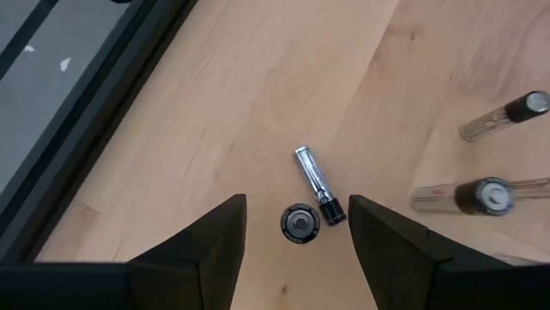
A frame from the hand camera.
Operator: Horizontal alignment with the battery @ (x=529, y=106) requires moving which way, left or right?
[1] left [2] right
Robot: [2] right
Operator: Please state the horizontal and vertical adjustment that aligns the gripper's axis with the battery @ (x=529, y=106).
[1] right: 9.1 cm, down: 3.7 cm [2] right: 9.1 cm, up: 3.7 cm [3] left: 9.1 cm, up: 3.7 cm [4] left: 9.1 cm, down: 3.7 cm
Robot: [2] right: 9.1 cm, up: 3.7 cm
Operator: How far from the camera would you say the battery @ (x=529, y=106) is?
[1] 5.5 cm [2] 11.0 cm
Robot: [2] 11.0 cm
